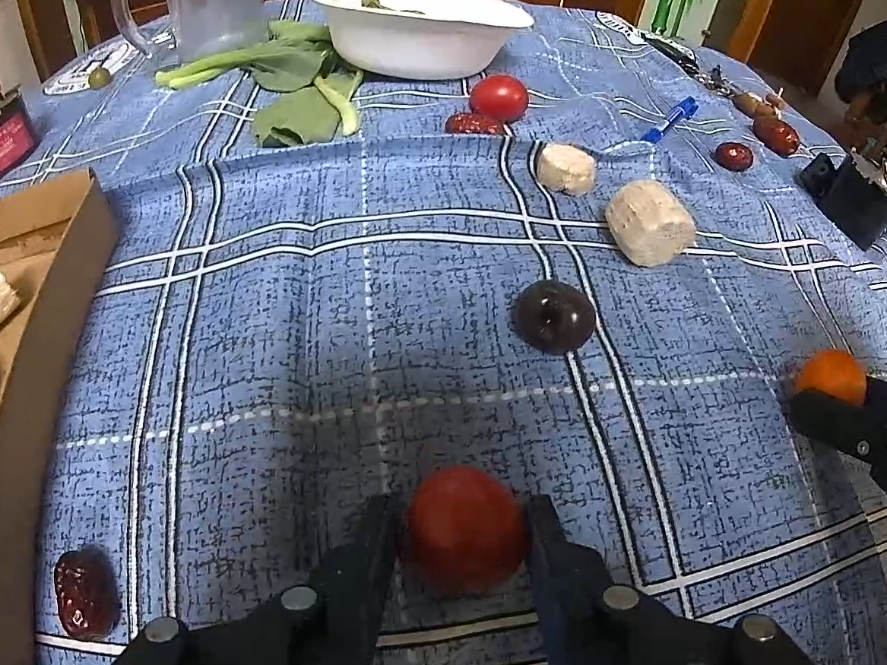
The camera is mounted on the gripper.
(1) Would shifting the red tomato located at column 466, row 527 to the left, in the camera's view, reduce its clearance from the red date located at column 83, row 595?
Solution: yes
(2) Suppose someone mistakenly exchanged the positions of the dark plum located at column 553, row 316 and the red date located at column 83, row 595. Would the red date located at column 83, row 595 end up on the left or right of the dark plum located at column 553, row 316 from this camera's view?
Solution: right
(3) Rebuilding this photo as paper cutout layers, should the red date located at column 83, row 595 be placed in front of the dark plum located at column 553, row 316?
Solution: yes
